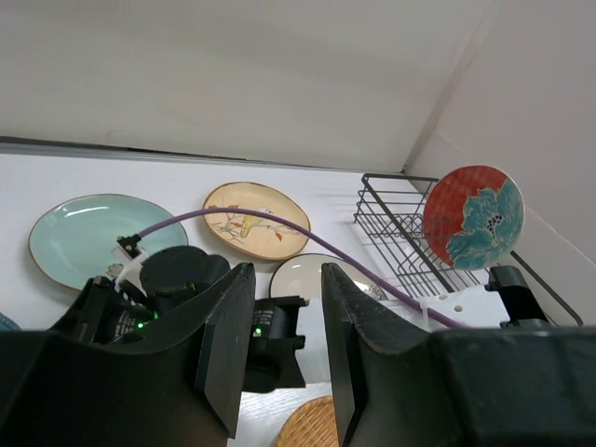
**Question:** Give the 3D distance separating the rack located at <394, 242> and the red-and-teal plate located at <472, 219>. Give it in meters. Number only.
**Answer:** 0.163

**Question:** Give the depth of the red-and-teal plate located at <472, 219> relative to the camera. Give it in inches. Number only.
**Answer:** 28.8

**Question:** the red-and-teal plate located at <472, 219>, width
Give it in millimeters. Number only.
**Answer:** 207

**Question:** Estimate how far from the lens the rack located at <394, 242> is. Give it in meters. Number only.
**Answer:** 0.790

